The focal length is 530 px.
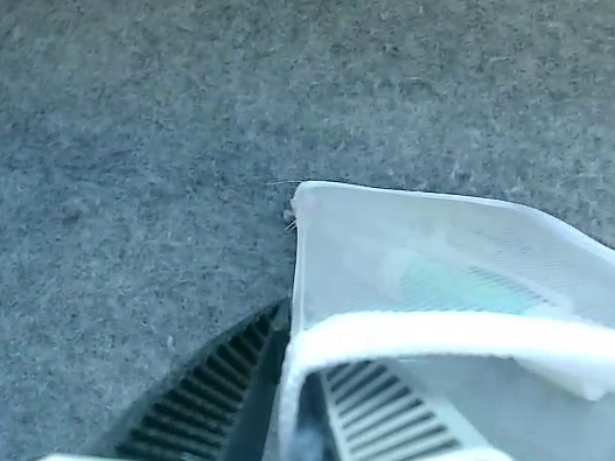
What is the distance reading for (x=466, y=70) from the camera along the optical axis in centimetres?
30.7

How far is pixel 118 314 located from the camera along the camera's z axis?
0.915 ft

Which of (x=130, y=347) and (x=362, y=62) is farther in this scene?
(x=362, y=62)

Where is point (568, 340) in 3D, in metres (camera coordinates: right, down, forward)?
(0.049, 0.021, 0.100)

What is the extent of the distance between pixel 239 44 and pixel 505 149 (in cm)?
16.4

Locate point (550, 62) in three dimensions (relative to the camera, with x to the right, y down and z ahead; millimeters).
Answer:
(140, -97, 308)

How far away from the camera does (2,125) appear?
30.0cm

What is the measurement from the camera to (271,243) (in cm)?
28.7

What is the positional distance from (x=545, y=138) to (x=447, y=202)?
69 millimetres

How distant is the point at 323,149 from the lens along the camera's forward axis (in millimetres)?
298

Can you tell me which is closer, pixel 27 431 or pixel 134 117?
pixel 27 431

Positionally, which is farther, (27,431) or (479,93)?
(479,93)

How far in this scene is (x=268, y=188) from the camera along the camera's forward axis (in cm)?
29.3

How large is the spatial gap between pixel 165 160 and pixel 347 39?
0.127 metres

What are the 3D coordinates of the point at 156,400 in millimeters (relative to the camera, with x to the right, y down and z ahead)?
(-28, 31, 96)

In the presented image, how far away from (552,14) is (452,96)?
0.080m

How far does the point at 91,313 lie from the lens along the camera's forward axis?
279 millimetres

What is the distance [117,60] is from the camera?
1.011 feet

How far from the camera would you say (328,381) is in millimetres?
103

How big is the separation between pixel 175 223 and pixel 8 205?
0.092m

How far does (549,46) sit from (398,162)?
114 mm
